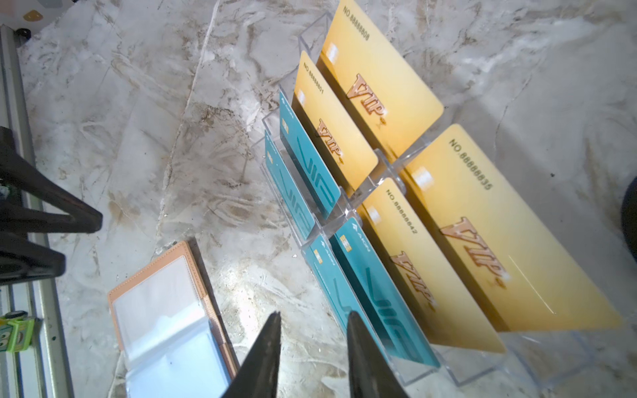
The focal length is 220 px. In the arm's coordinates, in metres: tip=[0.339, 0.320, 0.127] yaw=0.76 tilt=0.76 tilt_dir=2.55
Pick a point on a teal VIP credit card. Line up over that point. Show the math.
Teal VIP credit card: pixel (302, 214)
Where the gripper would land: (334, 296)
Error right in the picture ≈ -0.023 m
Error up in the picture ≈ 0.059 m
Picture right, in the arm's axes = (cos(yaw), sin(yaw)) = (cos(0.76), sin(0.76)) = (0.725, 0.689)
Picture up, in the arm's axes = (-sin(yaw), cos(yaw)) = (-0.689, 0.725)
Move = error right × picture right + error up × picture up = -0.023 × (0.725, 0.689) + 0.059 × (-0.689, 0.725) = (-0.057, 0.027) m
Goal = tip + move = (0.339, 0.320) + (-0.057, 0.027) = (0.282, 0.347) m
Distance to move = √((-0.057)² + 0.027²) = 0.063 m
Lined up before moving (within 0.02 m)? 0.063 ≥ 0.02, so no
